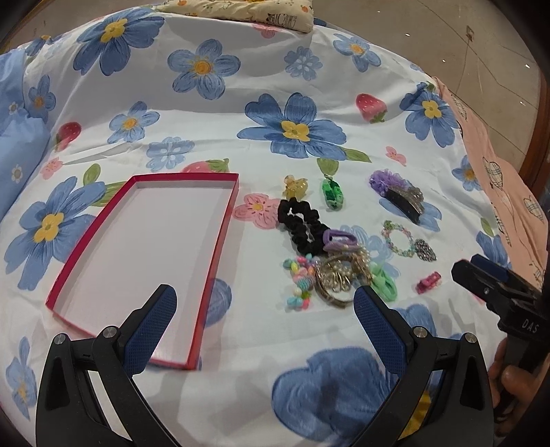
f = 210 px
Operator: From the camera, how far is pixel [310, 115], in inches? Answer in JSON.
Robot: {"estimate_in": 20.8}
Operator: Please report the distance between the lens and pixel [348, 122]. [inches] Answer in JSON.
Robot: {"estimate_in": 21.4}
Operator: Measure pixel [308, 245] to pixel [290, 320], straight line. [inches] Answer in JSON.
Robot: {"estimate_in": 3.7}
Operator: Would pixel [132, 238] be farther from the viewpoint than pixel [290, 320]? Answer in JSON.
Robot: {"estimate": true}
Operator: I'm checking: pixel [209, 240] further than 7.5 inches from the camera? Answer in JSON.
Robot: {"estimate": true}
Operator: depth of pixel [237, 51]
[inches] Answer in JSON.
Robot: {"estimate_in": 15.7}
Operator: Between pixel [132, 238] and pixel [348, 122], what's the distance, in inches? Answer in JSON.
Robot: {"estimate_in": 24.0}
